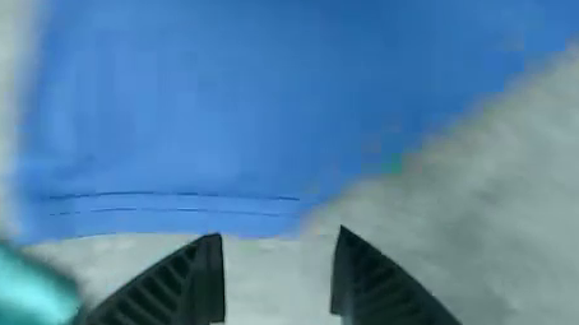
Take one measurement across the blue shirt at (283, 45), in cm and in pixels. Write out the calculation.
Physical span ≈ 21.3 cm
Opposite edges: (37, 45), (565, 45)
Span in the image = 565 - 37 = 528 px
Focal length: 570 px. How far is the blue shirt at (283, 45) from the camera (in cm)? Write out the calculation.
Depth = focal length × physical span / span in the image = 570 × 21.3 / 528 = 23.0 cm
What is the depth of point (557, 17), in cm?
22.2
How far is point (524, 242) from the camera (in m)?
0.241
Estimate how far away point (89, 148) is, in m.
0.249
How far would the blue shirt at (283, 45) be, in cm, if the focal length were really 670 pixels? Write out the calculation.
Depth = focal length × physical span / span in the image = 670 × 21.3 / 528 = 27.0 cm
